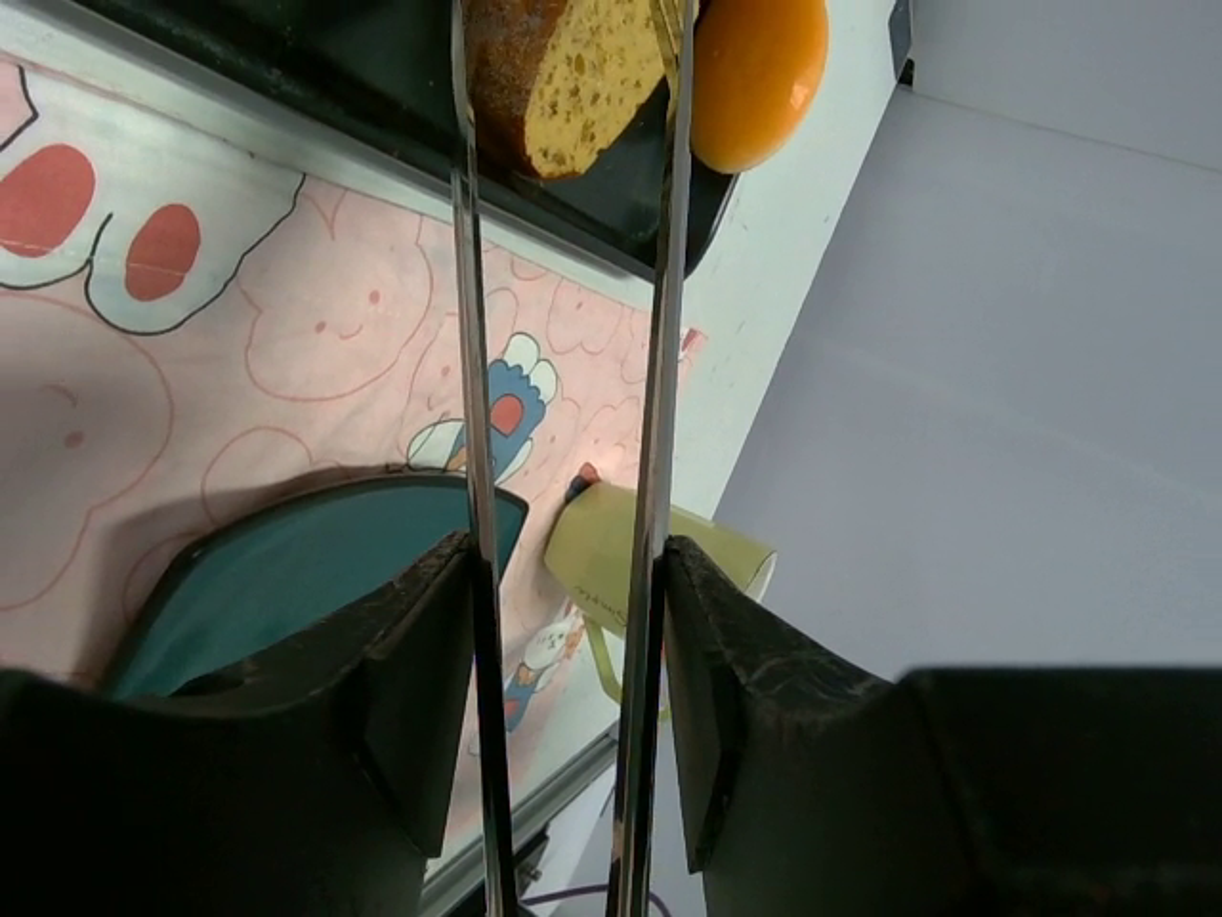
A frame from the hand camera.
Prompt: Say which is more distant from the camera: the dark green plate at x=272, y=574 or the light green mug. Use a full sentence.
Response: Depth comparison of the dark green plate at x=272, y=574 and the light green mug: the farther is the light green mug.

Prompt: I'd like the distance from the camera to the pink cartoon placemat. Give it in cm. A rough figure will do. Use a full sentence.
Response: The estimated depth of the pink cartoon placemat from the camera is 18cm.

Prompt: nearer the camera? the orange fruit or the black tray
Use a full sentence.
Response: Of the orange fruit and the black tray, the lower depth value goes to the black tray.

